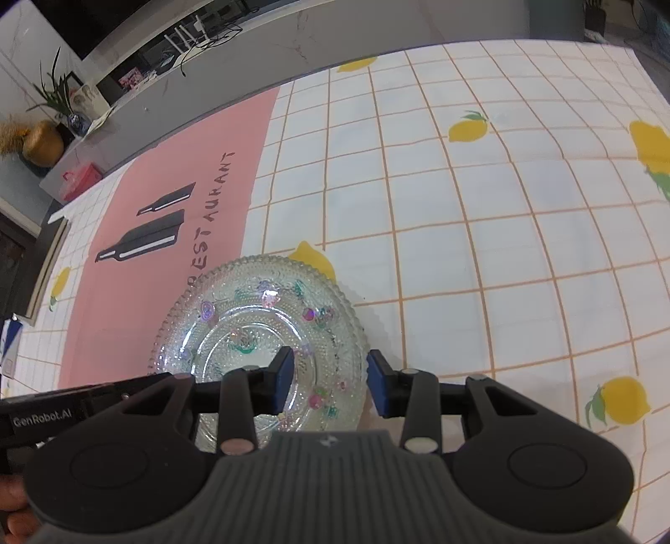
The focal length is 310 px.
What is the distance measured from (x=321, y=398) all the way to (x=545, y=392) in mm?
131

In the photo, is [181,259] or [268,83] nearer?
[181,259]

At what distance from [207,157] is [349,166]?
197 mm

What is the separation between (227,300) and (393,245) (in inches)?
4.83

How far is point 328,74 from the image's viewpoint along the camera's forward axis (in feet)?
1.11

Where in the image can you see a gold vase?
(41,144)

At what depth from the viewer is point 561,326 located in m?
0.15

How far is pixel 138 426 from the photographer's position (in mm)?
56

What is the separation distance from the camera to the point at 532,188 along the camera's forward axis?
19.0cm

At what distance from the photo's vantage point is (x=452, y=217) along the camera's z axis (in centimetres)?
20.3

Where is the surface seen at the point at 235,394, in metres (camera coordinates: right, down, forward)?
(-0.026, 0.030, 0.079)

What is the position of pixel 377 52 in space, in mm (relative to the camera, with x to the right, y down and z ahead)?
(200, -977, 1062)

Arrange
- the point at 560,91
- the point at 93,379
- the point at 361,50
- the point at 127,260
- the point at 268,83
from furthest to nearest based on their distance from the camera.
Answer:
the point at 268,83 > the point at 361,50 > the point at 127,260 > the point at 93,379 > the point at 560,91

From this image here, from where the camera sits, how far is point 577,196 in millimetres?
174

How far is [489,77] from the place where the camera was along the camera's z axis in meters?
0.25

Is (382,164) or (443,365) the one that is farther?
(382,164)

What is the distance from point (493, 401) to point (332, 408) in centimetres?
10.6

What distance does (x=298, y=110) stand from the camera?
316 mm
